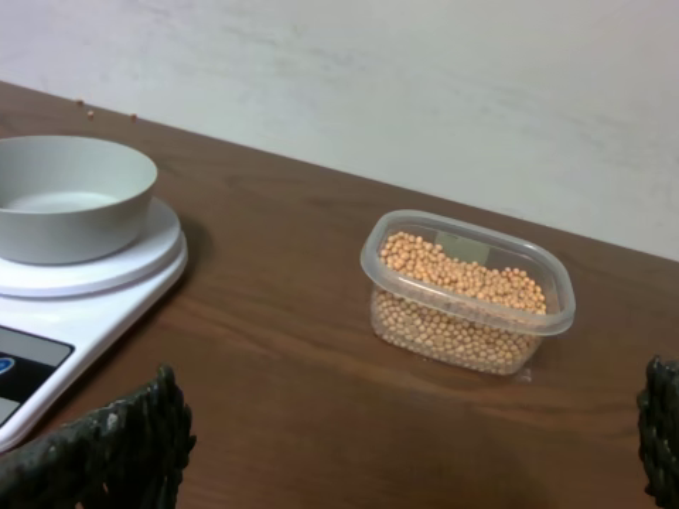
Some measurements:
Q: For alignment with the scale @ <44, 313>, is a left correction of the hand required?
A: yes
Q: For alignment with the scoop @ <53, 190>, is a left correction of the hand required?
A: yes
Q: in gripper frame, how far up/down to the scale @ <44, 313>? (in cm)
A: 7.7 cm down
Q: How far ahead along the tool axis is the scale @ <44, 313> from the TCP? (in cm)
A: 16.1 cm
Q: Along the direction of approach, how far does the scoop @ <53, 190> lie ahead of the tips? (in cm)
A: 25.8 cm
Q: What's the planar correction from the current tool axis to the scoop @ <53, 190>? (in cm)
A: 26.9 cm left and 2.9 cm down
